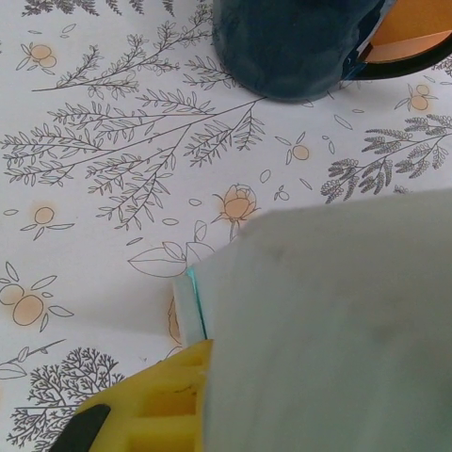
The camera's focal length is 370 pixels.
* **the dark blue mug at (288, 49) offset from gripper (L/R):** 3 cm to the right
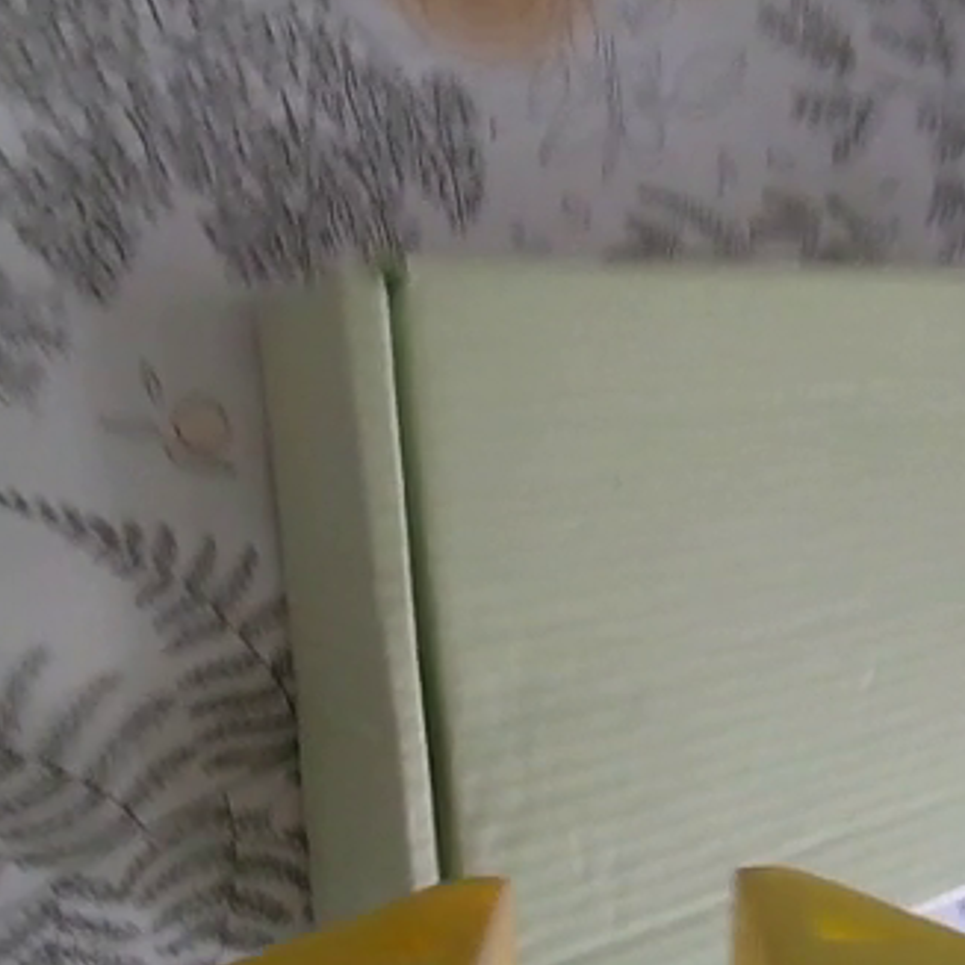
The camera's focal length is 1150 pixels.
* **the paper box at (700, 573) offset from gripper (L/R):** 1 cm to the right
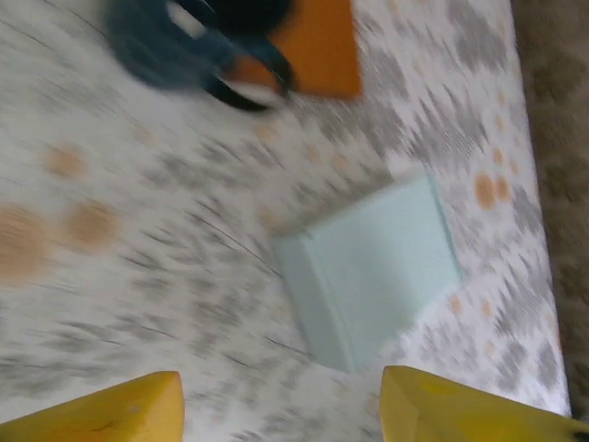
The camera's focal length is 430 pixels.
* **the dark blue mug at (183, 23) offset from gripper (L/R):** 4 cm to the left
